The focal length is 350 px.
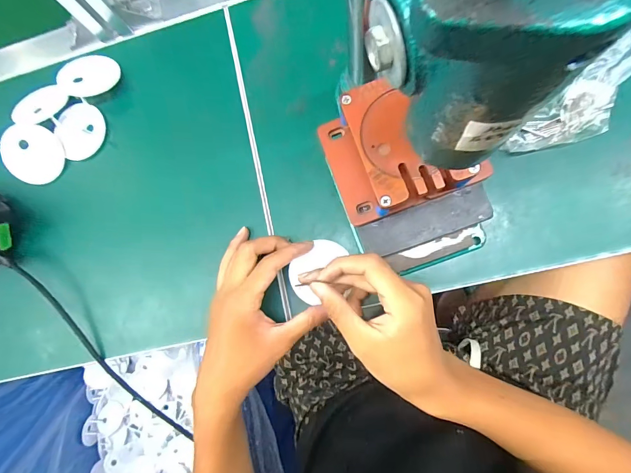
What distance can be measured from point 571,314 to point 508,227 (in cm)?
19.8

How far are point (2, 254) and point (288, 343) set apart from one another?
0.320 m

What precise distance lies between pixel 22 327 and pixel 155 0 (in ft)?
1.614

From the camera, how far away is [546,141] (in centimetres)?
32.3

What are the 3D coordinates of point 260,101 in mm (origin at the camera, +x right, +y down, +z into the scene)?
(-58, -143, 375)

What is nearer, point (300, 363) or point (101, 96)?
point (101, 96)

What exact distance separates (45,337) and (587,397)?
0.774m

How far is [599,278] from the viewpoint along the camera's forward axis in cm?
43.3

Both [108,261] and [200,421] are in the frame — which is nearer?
[200,421]

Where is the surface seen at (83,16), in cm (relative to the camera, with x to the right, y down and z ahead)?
(-23.9, -22.5, 36.4)

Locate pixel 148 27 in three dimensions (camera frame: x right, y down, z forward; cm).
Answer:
(-18.6, -23.2, 39.5)

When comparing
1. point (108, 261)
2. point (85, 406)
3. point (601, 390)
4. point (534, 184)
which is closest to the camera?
point (534, 184)

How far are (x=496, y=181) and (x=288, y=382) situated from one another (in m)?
0.379

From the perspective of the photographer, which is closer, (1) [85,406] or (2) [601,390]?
(2) [601,390]

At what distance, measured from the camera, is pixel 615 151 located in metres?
0.317

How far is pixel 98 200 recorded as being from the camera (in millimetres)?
387

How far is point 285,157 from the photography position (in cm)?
37.8

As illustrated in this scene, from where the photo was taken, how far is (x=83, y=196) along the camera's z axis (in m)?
0.386

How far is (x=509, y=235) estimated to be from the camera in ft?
1.069

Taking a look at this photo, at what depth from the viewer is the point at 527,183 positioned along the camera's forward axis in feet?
1.071

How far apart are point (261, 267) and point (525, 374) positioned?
1.221 feet

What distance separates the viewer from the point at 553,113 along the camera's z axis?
1.057 ft

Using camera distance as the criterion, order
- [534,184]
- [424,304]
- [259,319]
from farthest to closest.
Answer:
[534,184] > [259,319] > [424,304]
